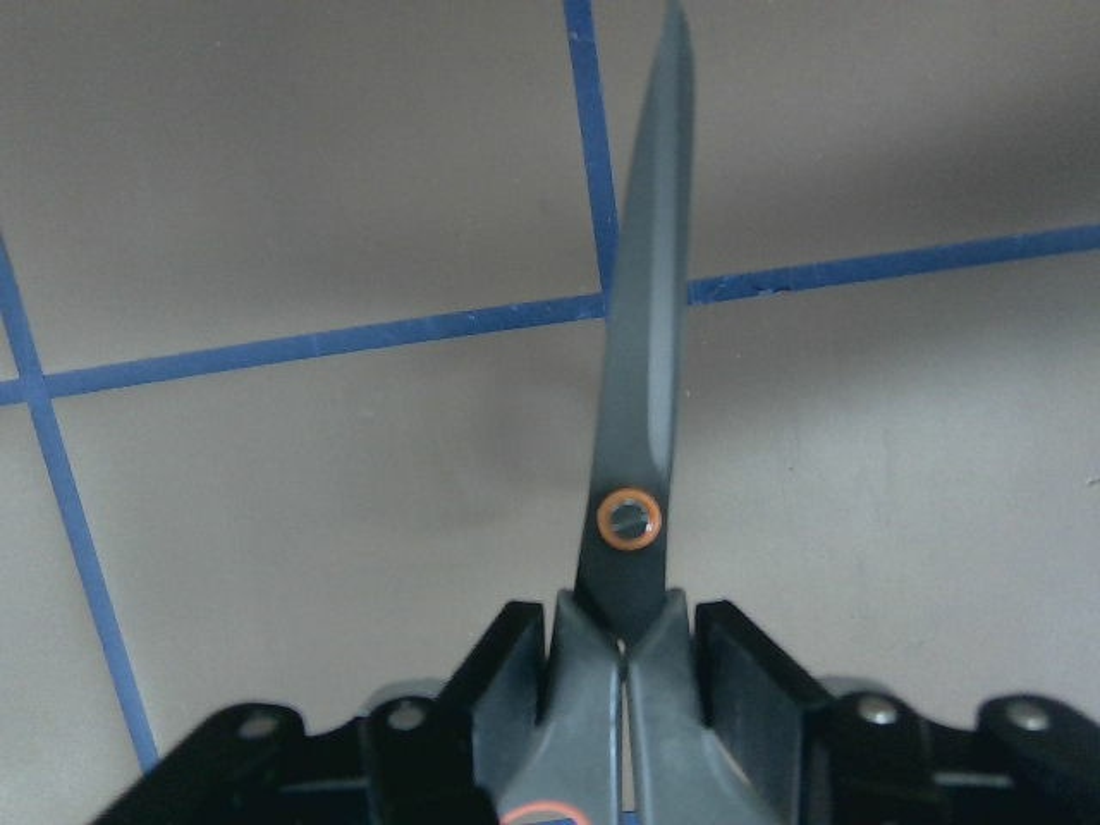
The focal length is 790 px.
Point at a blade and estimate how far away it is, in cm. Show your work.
Pixel: (621, 583)
Edges: (606, 319), (680, 325)
Size in pixels = sqrt((680 - 606)^2 + (325 - 319)^2) = 74 px
Actual size ≈ 1.3 cm
Depth = focal length * actual size / size in pixels = 790 * 1.3 / 74 = 13.9 cm
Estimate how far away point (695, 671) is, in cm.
13.4
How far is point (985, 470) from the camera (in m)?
0.336
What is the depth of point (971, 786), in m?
0.097
